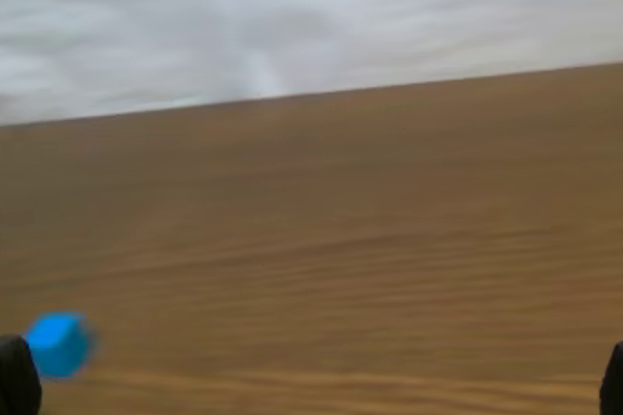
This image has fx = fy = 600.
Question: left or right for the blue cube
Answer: left

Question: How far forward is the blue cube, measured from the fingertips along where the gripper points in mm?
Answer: 188

